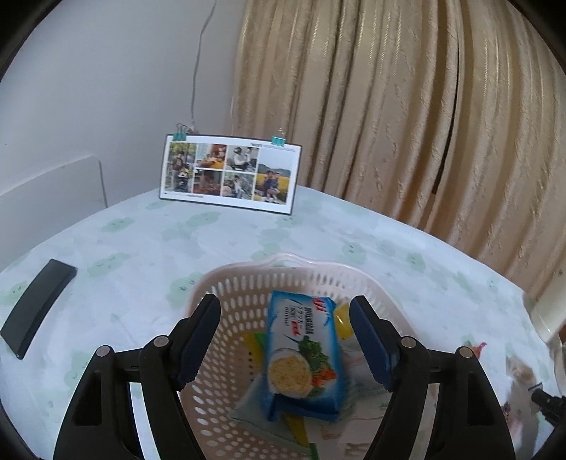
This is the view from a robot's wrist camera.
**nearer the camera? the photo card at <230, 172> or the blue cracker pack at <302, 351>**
The blue cracker pack

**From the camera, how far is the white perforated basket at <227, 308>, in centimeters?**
Approximately 18 cm

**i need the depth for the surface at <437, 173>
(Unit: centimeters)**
Approximately 68 cm

